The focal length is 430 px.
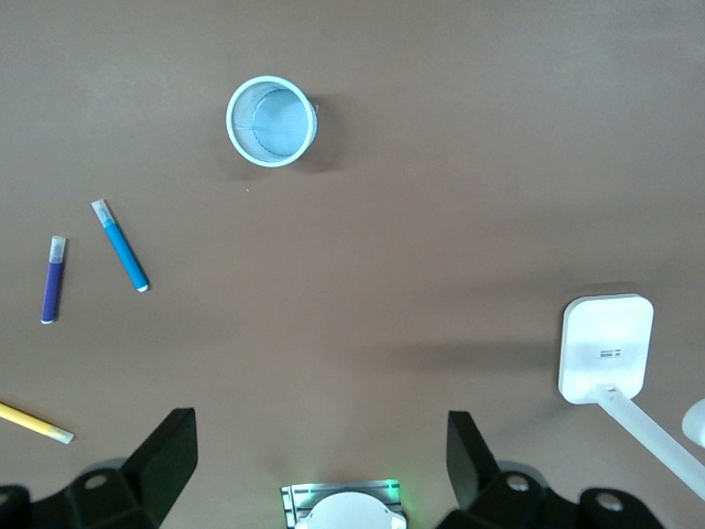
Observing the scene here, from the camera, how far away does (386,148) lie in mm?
538

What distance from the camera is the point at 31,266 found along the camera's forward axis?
0.587 meters

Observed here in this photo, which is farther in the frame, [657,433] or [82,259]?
[82,259]

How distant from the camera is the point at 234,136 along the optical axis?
44.7cm

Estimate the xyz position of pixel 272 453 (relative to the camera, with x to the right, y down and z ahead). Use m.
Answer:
(-0.132, 0.299, 0.678)

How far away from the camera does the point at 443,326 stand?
0.611 metres

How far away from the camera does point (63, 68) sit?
1.681ft

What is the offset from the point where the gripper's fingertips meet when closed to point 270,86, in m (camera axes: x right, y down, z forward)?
(-0.079, -0.250, 0.287)

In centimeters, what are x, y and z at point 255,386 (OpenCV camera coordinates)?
(-15.1, 18.1, 64.1)

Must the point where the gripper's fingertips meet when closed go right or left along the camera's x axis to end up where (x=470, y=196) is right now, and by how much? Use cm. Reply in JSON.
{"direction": "right", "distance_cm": 16.2}

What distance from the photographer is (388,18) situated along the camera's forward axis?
494mm

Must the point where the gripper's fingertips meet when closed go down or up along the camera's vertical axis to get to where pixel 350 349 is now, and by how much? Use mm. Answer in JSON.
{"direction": "down", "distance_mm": 62}

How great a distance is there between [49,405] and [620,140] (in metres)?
0.900

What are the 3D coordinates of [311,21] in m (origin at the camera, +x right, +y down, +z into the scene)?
(-0.051, -0.287, 0.496)

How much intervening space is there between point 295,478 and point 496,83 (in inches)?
25.77

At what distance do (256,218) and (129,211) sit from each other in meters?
0.169

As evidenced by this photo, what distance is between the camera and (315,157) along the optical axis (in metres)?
0.542

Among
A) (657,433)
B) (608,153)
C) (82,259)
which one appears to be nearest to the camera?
(657,433)

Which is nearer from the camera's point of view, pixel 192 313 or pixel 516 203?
pixel 516 203

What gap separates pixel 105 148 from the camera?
53.9 centimetres

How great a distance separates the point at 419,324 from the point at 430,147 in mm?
244

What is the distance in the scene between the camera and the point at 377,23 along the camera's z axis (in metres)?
0.496

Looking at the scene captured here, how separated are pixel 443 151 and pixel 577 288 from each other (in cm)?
27.1

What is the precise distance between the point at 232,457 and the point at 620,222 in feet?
2.205

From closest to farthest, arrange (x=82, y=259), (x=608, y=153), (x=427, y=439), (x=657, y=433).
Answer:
1. (x=657, y=433)
2. (x=608, y=153)
3. (x=82, y=259)
4. (x=427, y=439)

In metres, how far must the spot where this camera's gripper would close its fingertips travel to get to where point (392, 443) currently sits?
0.557

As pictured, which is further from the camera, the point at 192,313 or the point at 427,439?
the point at 427,439
